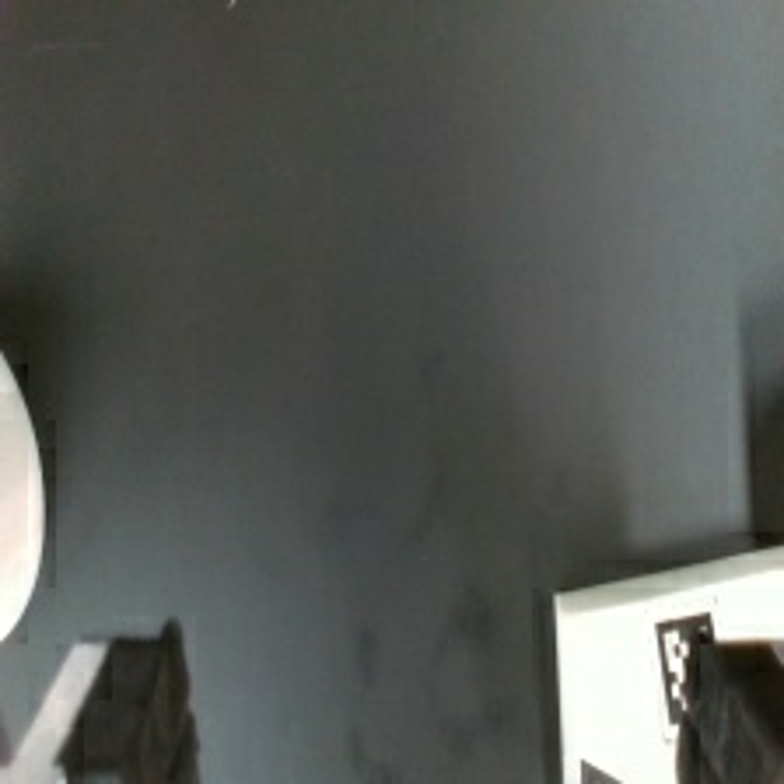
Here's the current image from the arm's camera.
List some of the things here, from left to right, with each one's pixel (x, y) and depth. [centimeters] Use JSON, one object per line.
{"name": "white round object", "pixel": [22, 502], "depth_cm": 20.9}
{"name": "white box", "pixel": [614, 677], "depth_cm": 20.5}

